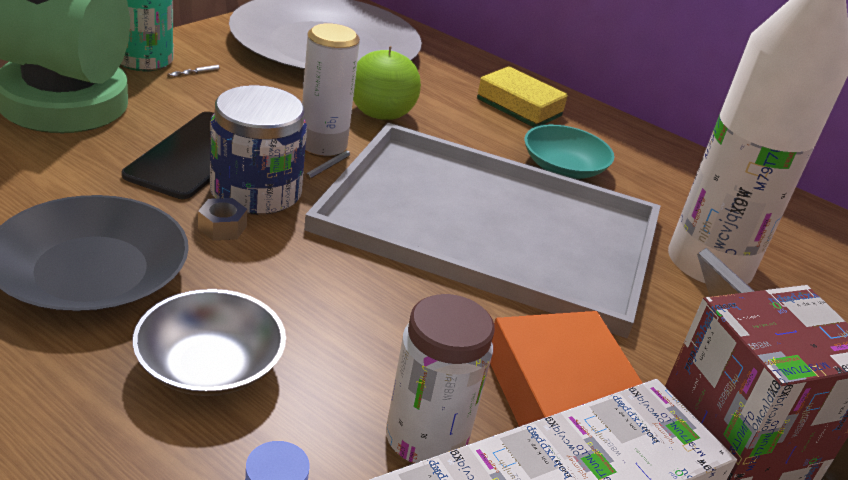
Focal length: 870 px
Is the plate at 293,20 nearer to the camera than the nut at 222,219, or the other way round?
the nut
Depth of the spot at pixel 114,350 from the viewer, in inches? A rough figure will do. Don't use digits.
twenty-six inches
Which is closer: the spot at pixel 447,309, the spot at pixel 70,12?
the spot at pixel 447,309
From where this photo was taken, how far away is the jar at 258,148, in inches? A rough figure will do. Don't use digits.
thirty-one inches
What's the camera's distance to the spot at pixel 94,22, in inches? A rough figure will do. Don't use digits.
thirty-four inches
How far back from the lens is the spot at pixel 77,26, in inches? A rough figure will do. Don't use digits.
thirty-three inches
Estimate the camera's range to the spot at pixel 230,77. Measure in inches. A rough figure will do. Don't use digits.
forty-two inches
